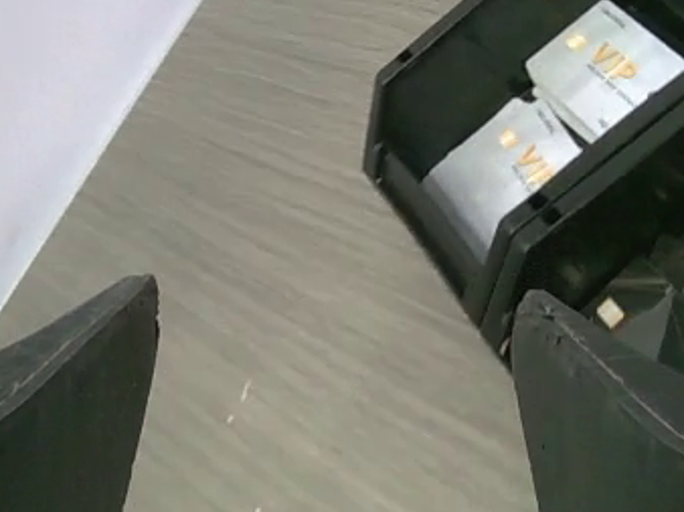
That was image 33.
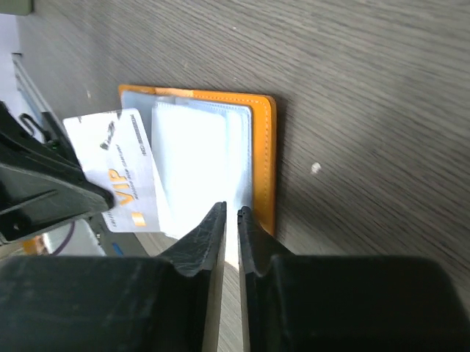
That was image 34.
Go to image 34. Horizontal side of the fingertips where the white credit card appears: left
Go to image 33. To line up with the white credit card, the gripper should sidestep right.
